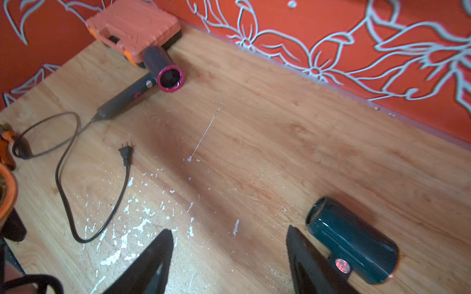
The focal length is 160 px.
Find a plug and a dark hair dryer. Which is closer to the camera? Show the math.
Plug: pixel (125, 150), depth ≈ 39.5 cm
Dark hair dryer: pixel (363, 251), depth ≈ 24.7 cm
Compare the depths: 24.7 < 39.5
Closer to the camera: dark hair dryer
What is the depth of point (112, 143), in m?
0.421
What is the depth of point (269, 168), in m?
0.372
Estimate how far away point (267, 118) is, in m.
0.424
